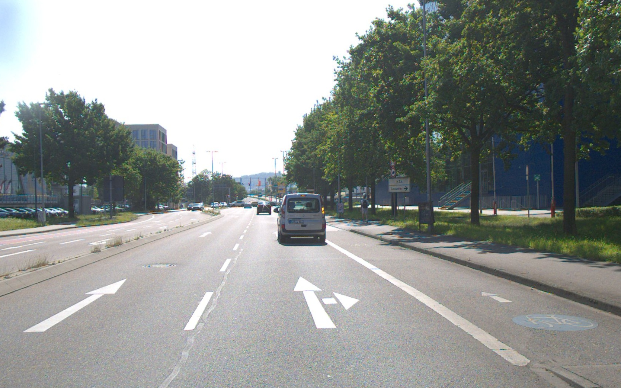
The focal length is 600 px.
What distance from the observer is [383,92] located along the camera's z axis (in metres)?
32.2

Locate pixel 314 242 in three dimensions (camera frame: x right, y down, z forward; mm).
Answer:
(172, 1733, 22585)

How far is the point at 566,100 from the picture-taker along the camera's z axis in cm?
2172

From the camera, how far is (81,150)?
6532 cm

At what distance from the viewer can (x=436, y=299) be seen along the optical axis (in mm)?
9059

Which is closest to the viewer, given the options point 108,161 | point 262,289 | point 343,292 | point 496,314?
point 496,314

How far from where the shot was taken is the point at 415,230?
27085 mm

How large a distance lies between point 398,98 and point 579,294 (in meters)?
22.9

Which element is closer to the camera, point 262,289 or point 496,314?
point 496,314

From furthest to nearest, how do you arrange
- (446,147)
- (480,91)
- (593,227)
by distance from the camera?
(446,147) > (593,227) > (480,91)

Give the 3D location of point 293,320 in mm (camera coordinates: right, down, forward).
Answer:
(-222, 1546, 7718)

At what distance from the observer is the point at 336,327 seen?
7.21 meters

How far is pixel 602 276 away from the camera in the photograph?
10327 mm

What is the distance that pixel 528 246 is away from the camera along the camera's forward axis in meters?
16.3

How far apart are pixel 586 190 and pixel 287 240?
3800cm

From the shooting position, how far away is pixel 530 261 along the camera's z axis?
42.8ft

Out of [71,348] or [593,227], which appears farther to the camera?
[593,227]

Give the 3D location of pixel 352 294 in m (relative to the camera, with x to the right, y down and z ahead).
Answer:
(0.68, 1.56, 9.70)

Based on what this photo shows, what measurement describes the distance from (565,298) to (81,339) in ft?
22.4

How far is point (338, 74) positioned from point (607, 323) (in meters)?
43.7

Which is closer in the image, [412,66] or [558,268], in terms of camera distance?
[558,268]

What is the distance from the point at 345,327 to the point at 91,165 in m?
62.2

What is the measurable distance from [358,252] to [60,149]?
175 feet
